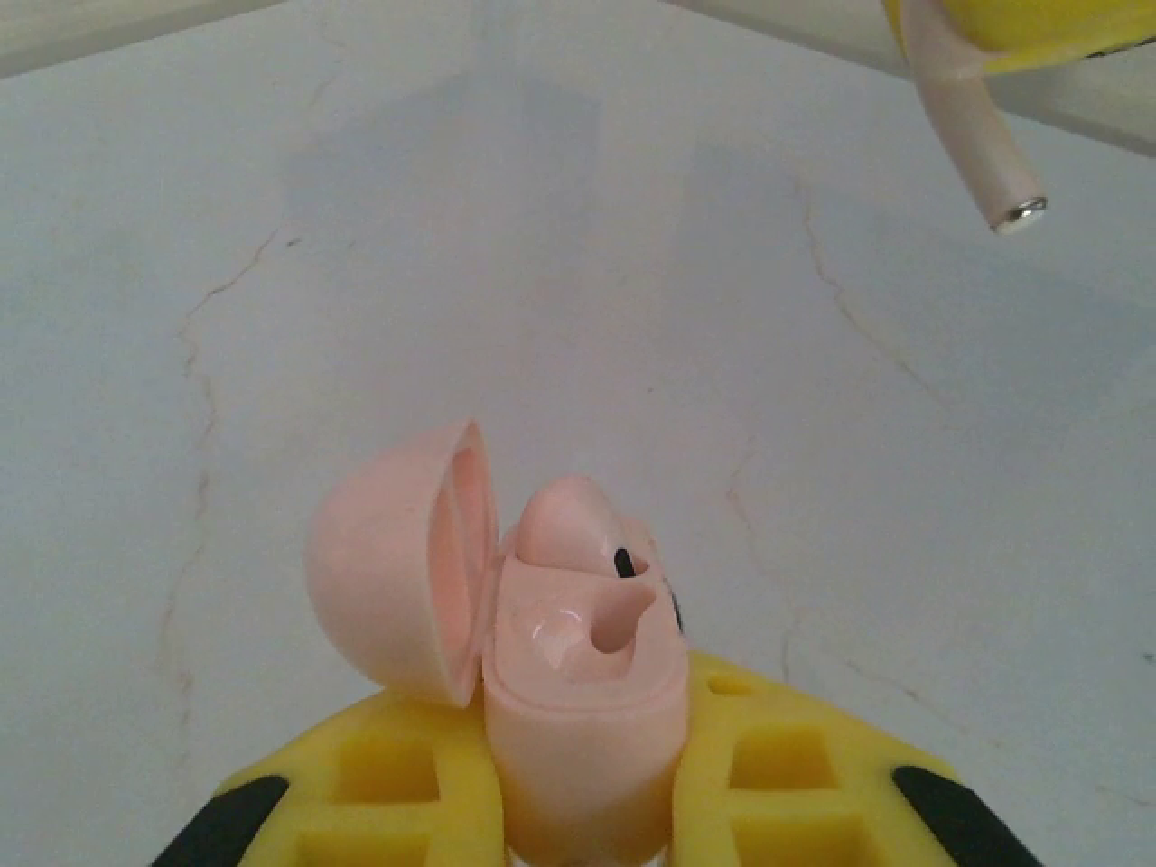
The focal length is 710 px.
1. pos of the lid relative to cam, x right, y down, z forward, in inches
-0.6, 0.4, 2.5
2. The camera defines the axes x right, y down, z forward. What's the position of the seated earbud relative to it in inches?
0.0, 0.5, 3.4
